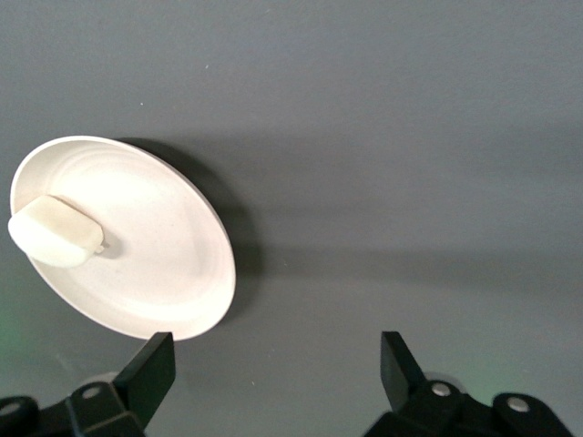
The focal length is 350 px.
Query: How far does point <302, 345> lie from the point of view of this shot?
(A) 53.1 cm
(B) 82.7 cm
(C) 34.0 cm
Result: C
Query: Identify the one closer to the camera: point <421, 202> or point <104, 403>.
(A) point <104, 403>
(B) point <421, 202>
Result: A
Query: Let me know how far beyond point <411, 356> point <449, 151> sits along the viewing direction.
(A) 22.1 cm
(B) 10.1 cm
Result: B
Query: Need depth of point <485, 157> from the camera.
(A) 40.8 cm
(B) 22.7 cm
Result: B
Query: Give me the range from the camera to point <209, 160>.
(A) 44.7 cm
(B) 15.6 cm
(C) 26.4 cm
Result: C
